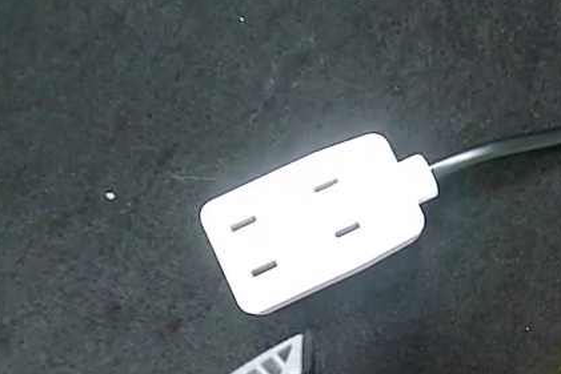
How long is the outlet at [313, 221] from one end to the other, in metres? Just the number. 0.057
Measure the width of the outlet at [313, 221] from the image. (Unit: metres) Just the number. 0.031
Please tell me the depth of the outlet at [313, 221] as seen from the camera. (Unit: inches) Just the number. 5.6
